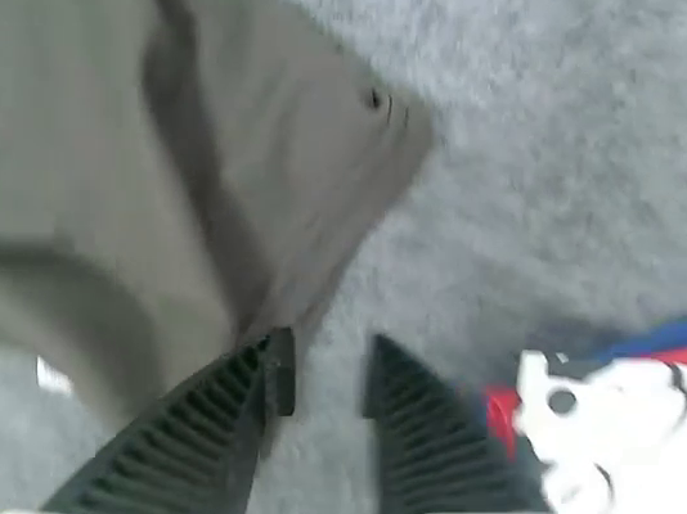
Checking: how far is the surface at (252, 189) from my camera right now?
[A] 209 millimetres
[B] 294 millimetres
[A] 209 millimetres
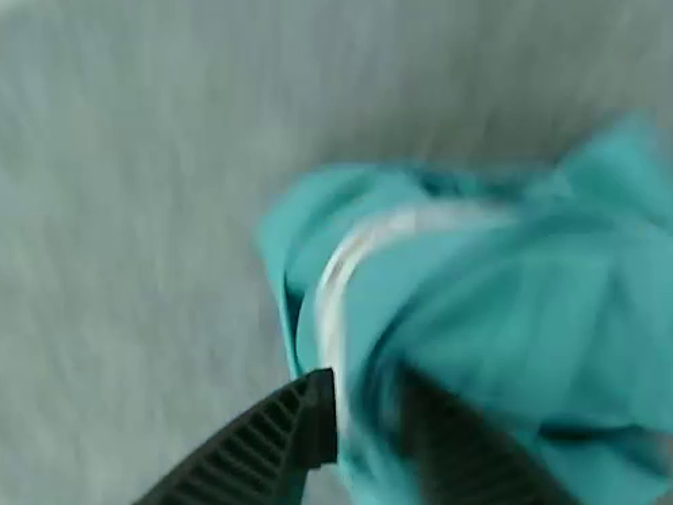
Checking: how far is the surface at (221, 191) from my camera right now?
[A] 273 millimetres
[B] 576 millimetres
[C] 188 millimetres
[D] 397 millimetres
[A] 273 millimetres
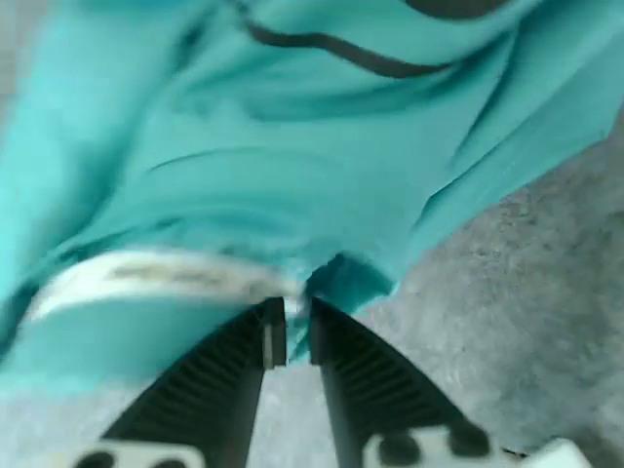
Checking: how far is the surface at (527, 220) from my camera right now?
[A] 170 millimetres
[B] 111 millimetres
[A] 170 millimetres
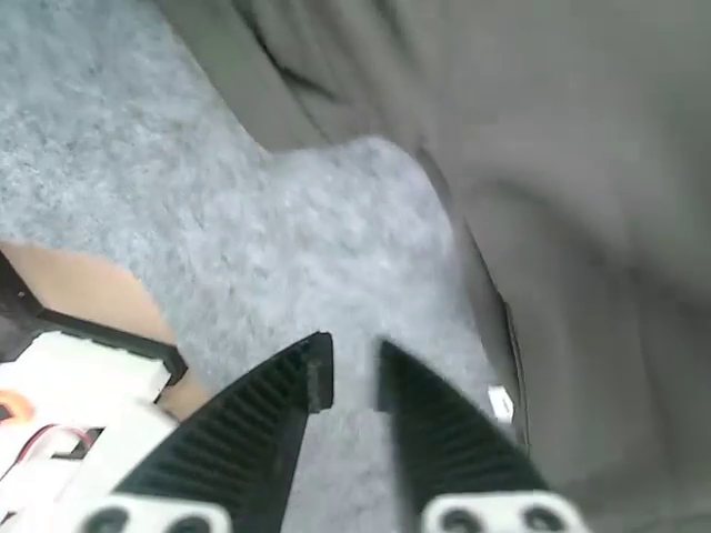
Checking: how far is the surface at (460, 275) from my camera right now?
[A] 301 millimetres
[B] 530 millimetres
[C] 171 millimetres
[C] 171 millimetres
